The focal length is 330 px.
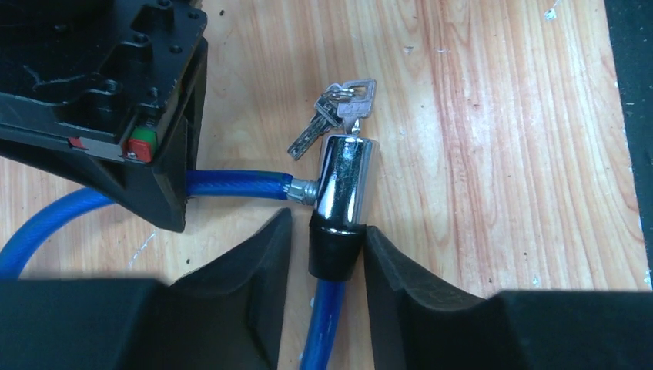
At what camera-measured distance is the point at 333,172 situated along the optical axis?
13.8 centimetres

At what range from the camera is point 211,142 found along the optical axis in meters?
0.175

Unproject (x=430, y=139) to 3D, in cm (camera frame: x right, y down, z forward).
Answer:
(4.3, -2.2, 14.8)

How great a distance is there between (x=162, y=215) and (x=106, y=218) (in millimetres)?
70

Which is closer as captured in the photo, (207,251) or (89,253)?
(207,251)

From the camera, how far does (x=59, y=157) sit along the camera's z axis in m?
0.121

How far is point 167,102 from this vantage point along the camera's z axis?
90 mm

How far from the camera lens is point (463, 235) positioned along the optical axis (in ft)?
0.471

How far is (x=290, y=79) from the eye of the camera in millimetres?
165

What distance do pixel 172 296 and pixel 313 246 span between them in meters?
0.106

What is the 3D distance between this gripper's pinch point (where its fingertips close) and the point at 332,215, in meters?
0.014

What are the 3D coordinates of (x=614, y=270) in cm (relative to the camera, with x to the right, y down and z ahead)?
(11.1, 3.2, 12.9)

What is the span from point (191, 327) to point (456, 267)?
0.126 meters

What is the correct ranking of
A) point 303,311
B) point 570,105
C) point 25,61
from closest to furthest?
1. point 25,61
2. point 570,105
3. point 303,311

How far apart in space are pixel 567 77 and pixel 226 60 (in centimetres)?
15.9

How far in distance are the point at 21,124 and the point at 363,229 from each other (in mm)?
112

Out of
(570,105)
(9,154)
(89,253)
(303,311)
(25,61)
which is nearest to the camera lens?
(25,61)

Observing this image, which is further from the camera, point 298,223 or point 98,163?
point 298,223

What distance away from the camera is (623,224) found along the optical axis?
0.129 meters

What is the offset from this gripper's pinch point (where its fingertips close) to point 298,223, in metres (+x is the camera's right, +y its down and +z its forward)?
(-0.016, -0.002, 0.013)

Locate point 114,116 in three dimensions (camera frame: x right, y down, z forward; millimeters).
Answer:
(-53, -18, 80)

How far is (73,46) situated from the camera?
8.1cm

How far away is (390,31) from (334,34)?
27 mm

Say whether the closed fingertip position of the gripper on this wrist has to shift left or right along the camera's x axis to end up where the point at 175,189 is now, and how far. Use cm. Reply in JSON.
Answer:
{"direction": "left", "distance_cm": 6.1}

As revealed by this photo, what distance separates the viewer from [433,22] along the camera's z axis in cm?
14.9

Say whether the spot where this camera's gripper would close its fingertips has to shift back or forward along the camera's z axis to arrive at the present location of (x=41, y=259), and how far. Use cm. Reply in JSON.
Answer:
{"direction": "forward", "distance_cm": 5.6}

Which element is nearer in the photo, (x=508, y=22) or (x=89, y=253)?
(x=508, y=22)
